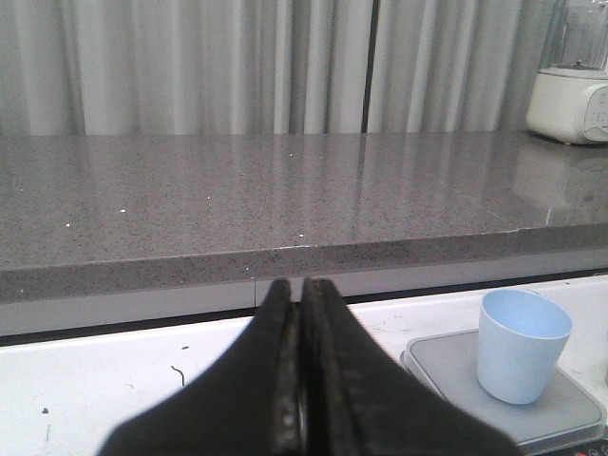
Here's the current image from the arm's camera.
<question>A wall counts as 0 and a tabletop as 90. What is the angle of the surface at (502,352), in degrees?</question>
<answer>10</answer>
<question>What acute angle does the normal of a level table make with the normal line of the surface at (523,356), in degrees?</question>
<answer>82</answer>
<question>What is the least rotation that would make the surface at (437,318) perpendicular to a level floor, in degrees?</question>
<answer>90</answer>
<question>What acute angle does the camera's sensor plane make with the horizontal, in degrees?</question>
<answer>65</answer>
